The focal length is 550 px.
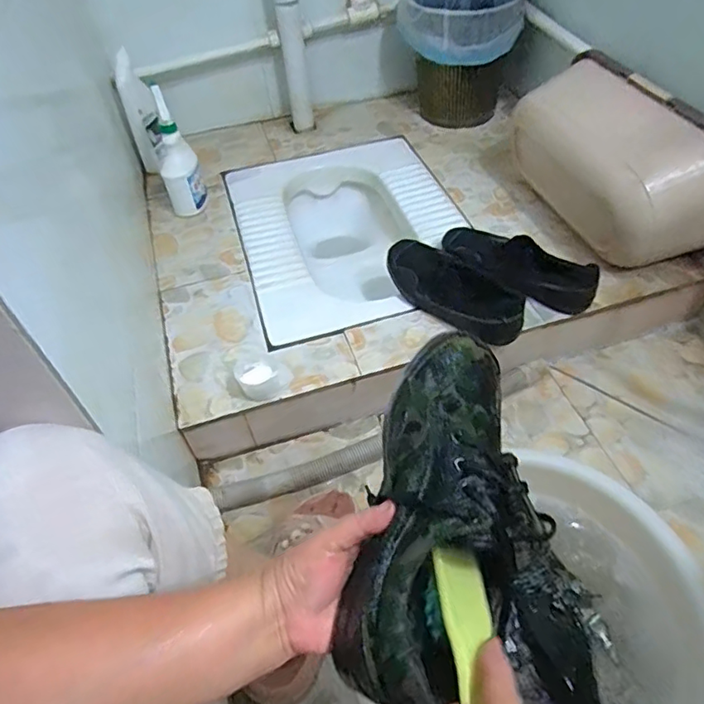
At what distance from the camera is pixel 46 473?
361 mm

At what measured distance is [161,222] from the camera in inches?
41.95

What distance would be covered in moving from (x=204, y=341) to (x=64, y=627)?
572 mm

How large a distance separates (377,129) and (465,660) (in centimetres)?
115.1

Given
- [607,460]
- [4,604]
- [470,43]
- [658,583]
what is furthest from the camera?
[470,43]

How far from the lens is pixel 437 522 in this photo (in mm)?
336

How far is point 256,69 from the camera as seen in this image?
1.18 metres

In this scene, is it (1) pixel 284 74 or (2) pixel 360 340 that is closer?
(2) pixel 360 340

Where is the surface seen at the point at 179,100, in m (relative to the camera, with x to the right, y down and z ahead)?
(-0.367, -0.535, 1.177)

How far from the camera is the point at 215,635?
340 millimetres

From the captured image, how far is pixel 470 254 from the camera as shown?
2.852ft

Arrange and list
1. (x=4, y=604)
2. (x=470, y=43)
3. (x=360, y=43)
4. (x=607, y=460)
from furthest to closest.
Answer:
(x=360, y=43) > (x=470, y=43) > (x=607, y=460) > (x=4, y=604)

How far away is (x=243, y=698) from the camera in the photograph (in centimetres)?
62.5

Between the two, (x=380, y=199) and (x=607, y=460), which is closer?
(x=607, y=460)

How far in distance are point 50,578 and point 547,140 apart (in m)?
0.94

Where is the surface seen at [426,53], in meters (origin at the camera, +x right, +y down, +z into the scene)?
(0.154, -0.620, 1.132)

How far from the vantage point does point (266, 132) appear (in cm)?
127.1

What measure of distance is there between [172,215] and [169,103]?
290 mm

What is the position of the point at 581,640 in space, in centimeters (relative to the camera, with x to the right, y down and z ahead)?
(24.1, 30.2, 57.1)

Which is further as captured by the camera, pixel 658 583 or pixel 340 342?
pixel 340 342

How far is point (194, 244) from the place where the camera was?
102.0 centimetres

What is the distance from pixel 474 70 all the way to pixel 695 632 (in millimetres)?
1073

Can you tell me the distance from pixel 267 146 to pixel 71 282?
528 mm
